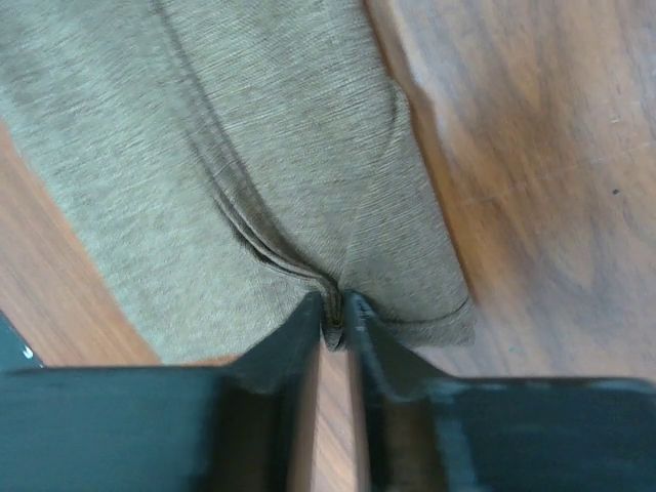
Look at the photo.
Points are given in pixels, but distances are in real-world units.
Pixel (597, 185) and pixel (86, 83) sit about 17.9 cm from each other.
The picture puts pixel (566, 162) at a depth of 11.1 cm.
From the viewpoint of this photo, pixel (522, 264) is 12.9 cm away.
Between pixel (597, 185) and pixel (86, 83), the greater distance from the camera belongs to pixel (86, 83).
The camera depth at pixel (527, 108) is 10.9 cm.
